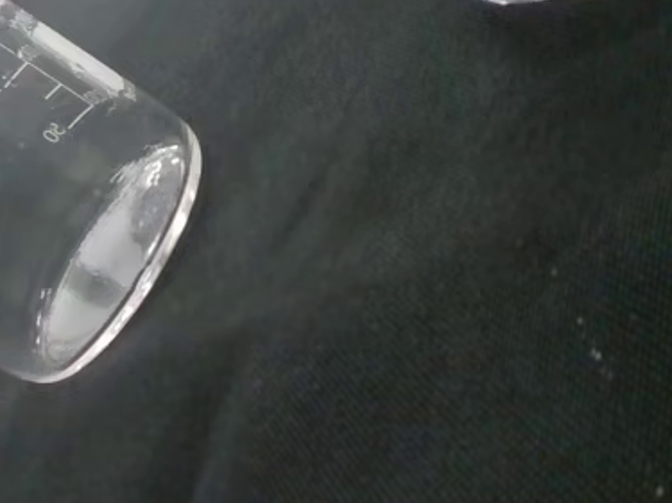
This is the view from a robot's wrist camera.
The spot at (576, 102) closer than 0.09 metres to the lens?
no
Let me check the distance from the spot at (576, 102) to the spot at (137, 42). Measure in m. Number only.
0.21
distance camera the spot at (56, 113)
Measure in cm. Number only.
20
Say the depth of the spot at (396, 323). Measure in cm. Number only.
13
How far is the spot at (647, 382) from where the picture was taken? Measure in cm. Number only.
10
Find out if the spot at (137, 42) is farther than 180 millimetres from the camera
yes
